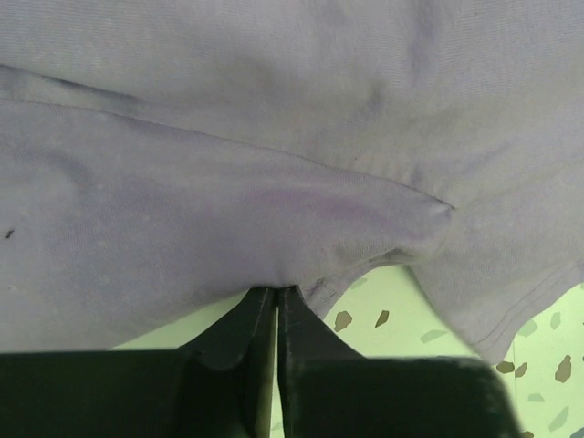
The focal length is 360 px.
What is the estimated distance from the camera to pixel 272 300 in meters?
0.115

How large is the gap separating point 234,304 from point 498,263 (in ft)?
0.384

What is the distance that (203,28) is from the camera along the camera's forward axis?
0.093 m

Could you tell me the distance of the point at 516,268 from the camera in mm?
160

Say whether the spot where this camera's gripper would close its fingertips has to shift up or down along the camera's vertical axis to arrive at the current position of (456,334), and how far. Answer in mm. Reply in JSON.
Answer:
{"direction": "down", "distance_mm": 35}

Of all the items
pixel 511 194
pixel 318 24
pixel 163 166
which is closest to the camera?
pixel 318 24

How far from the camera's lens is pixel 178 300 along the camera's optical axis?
0.136 meters

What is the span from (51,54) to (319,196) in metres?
0.090

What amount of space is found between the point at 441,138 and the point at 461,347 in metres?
0.121

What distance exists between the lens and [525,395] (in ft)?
0.707

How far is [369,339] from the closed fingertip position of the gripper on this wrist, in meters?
0.060

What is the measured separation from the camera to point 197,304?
139mm

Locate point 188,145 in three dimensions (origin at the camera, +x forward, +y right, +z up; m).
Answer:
(0.119, -0.037, 0.026)

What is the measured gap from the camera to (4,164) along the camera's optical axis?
11.1 cm

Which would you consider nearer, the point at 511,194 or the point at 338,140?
the point at 338,140

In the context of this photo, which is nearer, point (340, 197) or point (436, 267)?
point (340, 197)

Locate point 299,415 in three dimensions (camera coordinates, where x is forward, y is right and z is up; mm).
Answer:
(30, 0, -17)

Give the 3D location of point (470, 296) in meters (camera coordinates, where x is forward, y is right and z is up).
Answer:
(0.167, 0.082, -0.035)

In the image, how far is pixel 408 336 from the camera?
0.179 metres

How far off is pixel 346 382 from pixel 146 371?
1.8 centimetres

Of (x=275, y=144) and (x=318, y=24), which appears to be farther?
(x=275, y=144)

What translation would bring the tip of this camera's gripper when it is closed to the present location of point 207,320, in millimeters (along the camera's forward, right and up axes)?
(1, -30, -17)

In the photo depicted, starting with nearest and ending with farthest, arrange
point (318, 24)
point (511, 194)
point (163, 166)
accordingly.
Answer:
1. point (318, 24)
2. point (163, 166)
3. point (511, 194)

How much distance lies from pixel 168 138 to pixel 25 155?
45 mm

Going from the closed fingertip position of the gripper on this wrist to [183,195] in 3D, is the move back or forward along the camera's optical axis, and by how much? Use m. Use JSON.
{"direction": "back", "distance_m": 0.023}

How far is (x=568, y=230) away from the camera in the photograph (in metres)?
0.159

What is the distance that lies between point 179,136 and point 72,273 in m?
0.062
